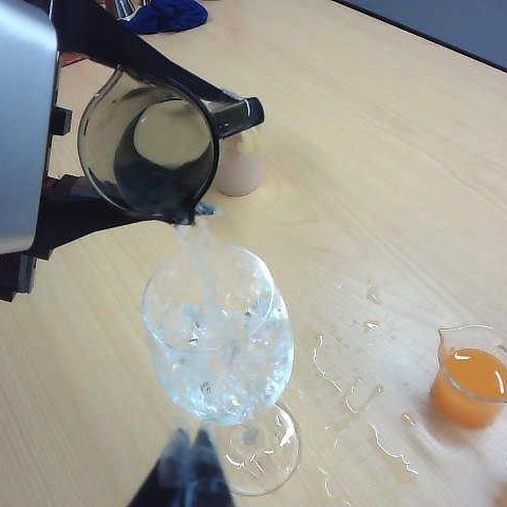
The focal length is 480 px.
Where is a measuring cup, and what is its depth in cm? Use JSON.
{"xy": [496, 354], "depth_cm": 35.1}
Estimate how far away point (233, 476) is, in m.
0.363
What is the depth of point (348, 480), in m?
0.352
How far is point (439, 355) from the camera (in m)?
0.349
